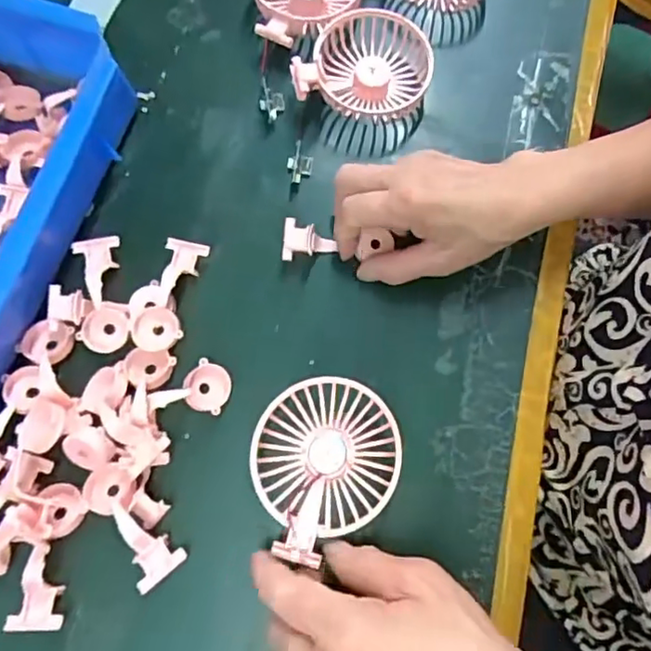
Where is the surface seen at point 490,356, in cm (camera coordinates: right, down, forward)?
(11.8, 2.0, 41.5)

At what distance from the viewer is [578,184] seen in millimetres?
370

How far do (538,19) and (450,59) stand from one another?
8.4cm

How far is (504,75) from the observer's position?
1.505 feet

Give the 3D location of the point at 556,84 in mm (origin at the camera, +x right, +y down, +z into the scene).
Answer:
(190, -198, 449)

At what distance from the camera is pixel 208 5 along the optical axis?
1.544 ft

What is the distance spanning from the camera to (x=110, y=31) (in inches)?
18.79

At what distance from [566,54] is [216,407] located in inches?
15.31

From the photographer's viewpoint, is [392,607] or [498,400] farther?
[498,400]

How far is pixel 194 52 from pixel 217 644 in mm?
415

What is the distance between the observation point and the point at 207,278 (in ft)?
1.384

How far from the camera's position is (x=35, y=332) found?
0.414 m

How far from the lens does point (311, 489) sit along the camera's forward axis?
0.387 m

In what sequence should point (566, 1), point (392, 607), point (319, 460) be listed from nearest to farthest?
1. point (392, 607)
2. point (319, 460)
3. point (566, 1)

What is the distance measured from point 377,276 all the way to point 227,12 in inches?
10.13

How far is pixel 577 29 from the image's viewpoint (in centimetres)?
46.0

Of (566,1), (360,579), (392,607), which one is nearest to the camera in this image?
(392,607)

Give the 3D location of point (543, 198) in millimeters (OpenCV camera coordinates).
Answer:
(144, -84, 369)

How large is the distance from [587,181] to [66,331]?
0.354 metres

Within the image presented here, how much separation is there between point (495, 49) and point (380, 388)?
297 mm

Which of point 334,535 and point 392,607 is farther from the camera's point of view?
point 334,535

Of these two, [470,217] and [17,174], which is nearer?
[470,217]

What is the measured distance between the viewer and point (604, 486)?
1.073 feet
